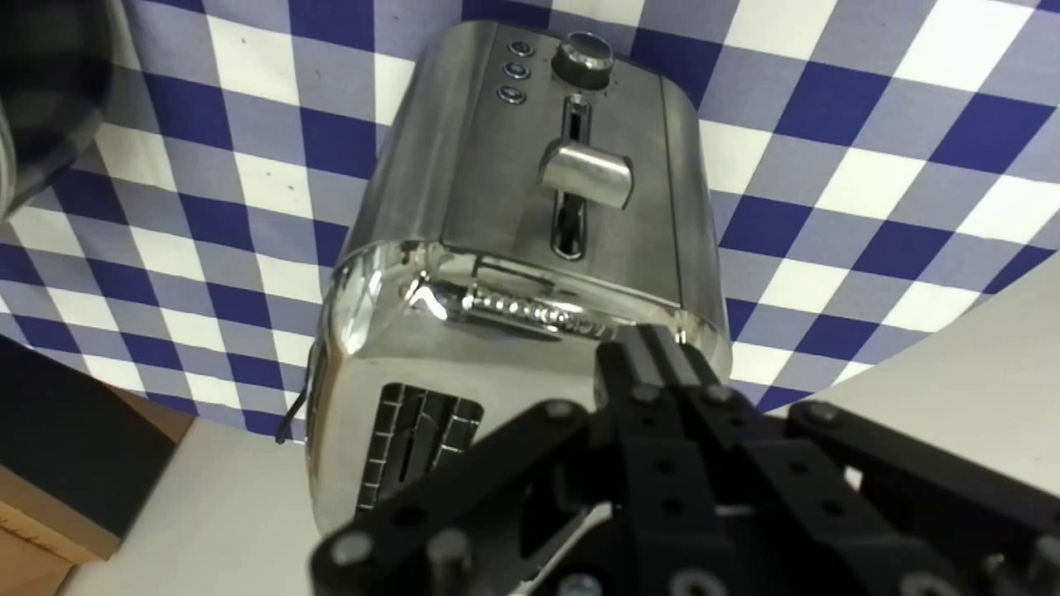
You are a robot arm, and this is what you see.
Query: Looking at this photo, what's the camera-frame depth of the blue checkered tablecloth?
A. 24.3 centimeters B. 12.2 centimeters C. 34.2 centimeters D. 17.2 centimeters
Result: C
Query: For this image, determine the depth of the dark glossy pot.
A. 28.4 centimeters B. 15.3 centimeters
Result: A
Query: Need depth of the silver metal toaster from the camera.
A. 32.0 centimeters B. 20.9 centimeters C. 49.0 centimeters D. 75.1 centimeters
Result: B
